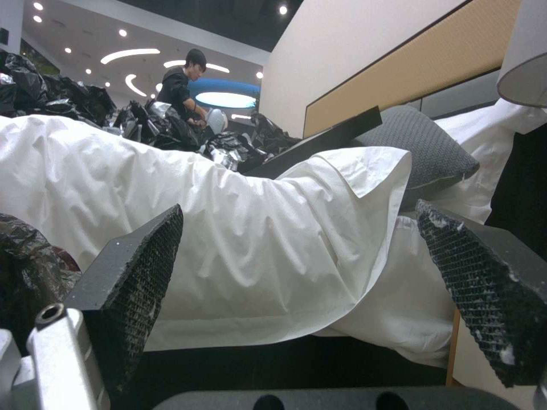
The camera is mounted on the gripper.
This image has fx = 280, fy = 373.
measured depth of pixel 367,236 - 447 millimetres
camera depth of pixel 77,154 - 425 millimetres
spatial distance pixel 54,175 to pixel 367,236 - 484 millimetres
pixel 126,192 depth - 430 millimetres
depth to pixel 176,179 - 454 millimetres
range pixel 77,154 to pixel 282,315 - 375 millimetres
